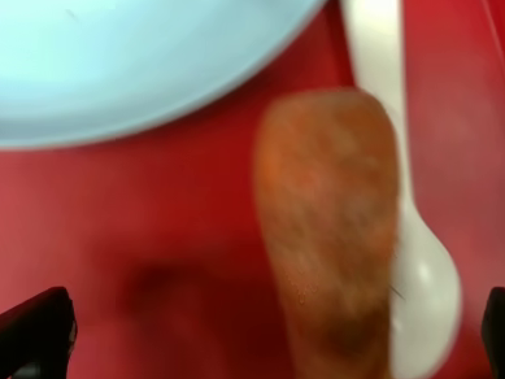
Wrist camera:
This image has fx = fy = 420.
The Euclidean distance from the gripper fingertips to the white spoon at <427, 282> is 5.8 cm.
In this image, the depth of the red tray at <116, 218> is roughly 12.0 cm.
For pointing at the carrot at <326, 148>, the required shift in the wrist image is up.
